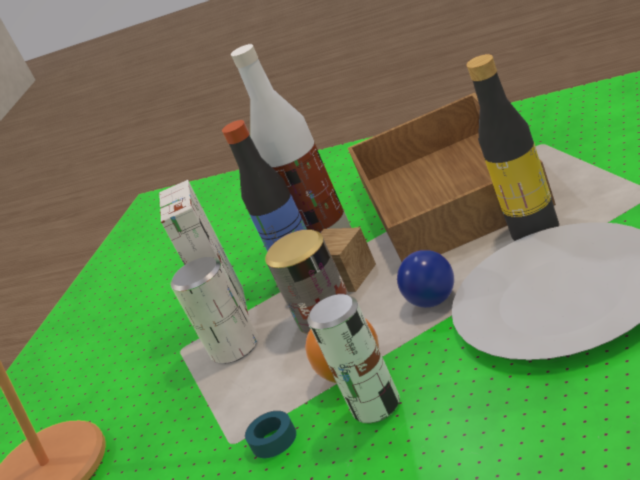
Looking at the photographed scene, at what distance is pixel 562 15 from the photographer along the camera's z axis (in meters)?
3.570

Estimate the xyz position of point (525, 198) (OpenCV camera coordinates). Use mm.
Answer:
(240, -49, 1145)

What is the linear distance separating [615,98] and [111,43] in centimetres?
502.4

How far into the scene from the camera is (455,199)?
120.4 cm

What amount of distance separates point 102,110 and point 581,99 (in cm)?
371.9

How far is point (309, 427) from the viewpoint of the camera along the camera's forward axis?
1.044 meters

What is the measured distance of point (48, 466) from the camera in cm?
113.8

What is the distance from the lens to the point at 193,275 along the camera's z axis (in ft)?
3.835

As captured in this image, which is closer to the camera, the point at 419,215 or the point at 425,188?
the point at 419,215

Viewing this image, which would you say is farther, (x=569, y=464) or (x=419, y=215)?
(x=419, y=215)

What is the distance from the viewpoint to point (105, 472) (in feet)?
3.664

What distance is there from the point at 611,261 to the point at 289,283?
1.196ft

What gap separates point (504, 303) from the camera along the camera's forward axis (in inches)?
42.89

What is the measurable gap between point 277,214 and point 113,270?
0.431 meters

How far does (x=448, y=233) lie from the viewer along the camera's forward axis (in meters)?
1.223

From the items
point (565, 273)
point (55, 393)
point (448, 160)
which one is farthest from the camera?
point (448, 160)

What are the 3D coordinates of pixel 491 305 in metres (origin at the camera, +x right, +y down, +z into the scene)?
(0.191, 0.073, 1.091)
